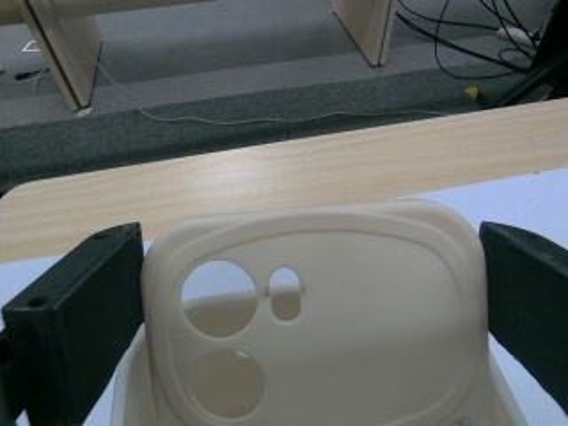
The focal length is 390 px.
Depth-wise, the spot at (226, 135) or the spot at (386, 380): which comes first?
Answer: the spot at (386, 380)
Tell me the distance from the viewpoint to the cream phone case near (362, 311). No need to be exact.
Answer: 85 millimeters
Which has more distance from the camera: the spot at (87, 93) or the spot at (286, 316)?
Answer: the spot at (87, 93)
